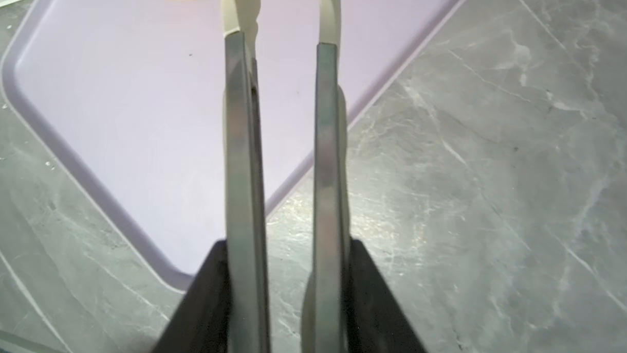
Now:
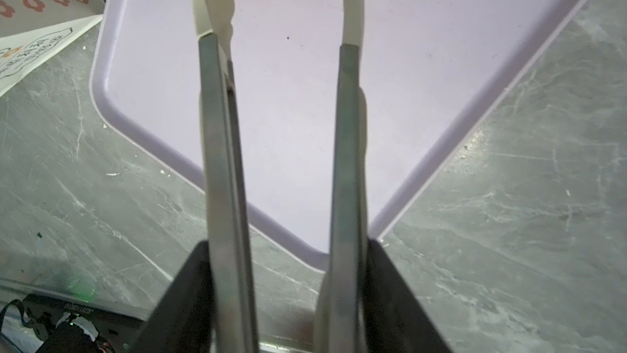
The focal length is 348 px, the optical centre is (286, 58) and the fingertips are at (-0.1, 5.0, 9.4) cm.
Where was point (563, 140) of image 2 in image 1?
[390, 186]
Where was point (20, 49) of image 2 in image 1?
out of view
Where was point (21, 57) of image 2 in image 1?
out of view
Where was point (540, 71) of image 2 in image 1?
[377, 122]
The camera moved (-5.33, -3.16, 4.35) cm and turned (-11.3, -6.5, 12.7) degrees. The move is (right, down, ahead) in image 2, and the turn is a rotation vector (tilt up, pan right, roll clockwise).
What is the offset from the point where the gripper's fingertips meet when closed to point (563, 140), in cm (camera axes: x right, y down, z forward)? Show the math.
Match in image 1: (390, 186)
Lens distortion: small
Without the rotation = (390, 186) rotated by (11.3, 6.5, -12.7) degrees = (447, 87)
Shift in x = 447 - 563 = -116 px
Pixels from centre = 447 - 286 = 161 px
Depth = (focal length × move right - pixels from centre × move ahead) / shift = (348 × (-5.33) - 161 × 4.35) / (-116) = (-1854.84 - 700.35) / (-116) = -2555.19 / (-116) = 22.0 cm
Right of the camera ≈ 17.5 cm
Down from the camera ≈ 4.9 cm
From the fingertips = (right, down, depth) - fingertips = (17.5, 4.9, 22.0) - (-0.1, 5.0, 9.4) = (17.6, -0.1, 12.6) cm
Between the fingers? no
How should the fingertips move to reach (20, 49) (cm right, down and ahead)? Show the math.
Match in image 1: out of view, so can't triangulate
Estimated depth ≈ 23.0 cm
Right of the camera ≈ -17.8 cm
Down from the camera ≈ -0.6 cm
From the fingertips = (right, down, depth) - fingertips = (-17.8, -0.6, 23.0) - (-0.1, 5.0, 9.4) = (-17.7, -5.6, 13.6) cm
Between the fingers? no
